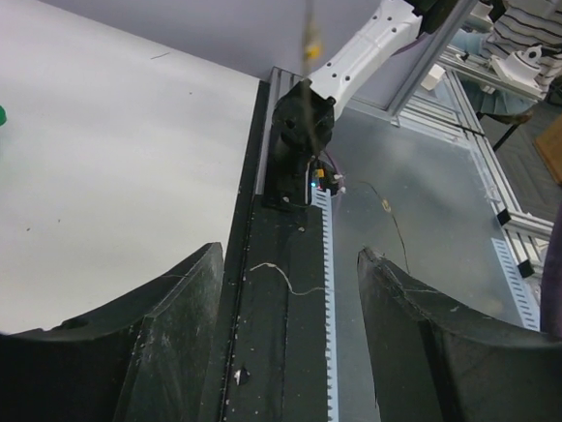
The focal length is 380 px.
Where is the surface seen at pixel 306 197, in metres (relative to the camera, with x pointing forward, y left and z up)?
(0.612, -0.041, 0.021)

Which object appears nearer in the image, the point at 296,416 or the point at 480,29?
the point at 296,416

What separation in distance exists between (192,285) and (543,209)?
10.572 feet

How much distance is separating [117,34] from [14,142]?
1.129 feet

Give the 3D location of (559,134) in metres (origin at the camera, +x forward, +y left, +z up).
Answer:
(3.156, -2.379, 0.657)

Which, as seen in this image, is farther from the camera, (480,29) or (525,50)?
(480,29)

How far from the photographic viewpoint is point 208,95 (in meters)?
0.71

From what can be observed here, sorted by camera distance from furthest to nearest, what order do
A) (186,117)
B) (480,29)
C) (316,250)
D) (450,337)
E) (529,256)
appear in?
(480,29)
(529,256)
(186,117)
(316,250)
(450,337)

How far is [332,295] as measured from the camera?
0.52 meters

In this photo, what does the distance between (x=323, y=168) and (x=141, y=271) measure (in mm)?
368

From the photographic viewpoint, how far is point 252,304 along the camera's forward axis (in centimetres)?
47.5

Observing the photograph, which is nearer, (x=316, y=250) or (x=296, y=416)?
(x=296, y=416)

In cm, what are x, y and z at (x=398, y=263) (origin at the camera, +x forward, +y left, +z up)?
(60.6, -18.8, -8.5)

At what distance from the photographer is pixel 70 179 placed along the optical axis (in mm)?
497

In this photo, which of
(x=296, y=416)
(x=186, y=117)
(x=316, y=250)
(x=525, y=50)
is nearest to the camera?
(x=296, y=416)

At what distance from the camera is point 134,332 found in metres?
0.07

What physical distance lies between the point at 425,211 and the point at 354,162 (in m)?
0.16

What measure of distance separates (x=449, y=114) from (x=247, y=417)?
0.94m

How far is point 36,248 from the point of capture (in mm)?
427

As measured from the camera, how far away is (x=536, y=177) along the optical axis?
2.97 metres

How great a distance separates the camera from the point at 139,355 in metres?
0.07

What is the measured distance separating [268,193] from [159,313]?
516 mm

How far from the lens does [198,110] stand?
672 millimetres
